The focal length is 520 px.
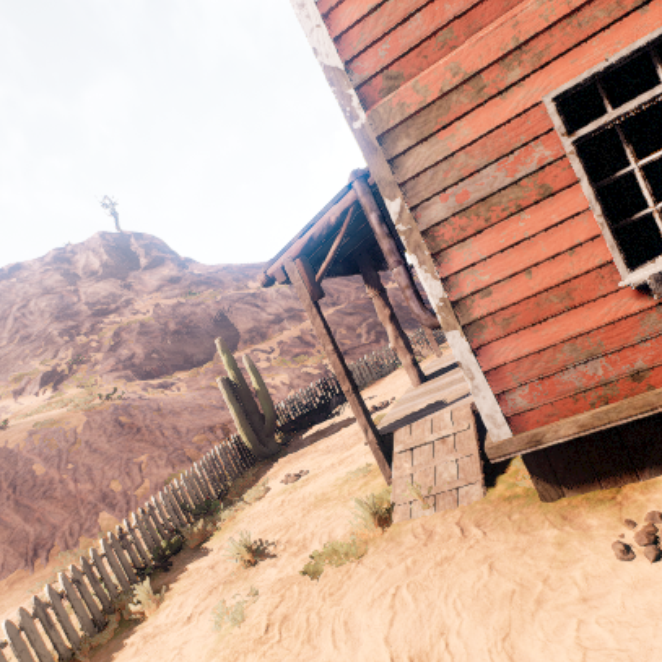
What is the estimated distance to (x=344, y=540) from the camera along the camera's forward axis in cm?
565

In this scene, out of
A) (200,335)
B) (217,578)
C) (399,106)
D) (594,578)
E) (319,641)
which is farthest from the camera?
(200,335)

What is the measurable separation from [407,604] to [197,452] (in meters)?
11.7

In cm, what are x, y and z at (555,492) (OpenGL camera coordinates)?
(193, -141, -449)

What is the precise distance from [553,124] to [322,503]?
5.52 meters

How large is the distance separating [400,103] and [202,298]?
30.6 meters

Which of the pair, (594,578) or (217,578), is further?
(217,578)

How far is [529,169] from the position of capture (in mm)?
4153

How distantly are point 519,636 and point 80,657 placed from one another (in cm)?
473

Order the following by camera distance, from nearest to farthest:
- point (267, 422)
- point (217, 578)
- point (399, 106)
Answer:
point (399, 106) < point (217, 578) < point (267, 422)

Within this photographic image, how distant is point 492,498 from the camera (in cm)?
510

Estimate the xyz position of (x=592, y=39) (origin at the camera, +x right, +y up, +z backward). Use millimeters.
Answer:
(1815, 2007, -3944)

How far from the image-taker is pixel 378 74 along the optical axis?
4442mm

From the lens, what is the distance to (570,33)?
398 cm

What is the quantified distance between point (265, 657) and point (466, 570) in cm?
183

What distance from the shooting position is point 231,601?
5.31 metres

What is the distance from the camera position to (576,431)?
4.18m

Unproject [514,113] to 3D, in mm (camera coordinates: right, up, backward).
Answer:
(1361, 1605, -4142)

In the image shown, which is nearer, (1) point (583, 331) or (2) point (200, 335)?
(1) point (583, 331)

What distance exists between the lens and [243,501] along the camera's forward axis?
9.42 m

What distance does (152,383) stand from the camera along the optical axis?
23.6m

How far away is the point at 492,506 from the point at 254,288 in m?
32.6

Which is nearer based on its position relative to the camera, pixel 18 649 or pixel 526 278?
pixel 526 278
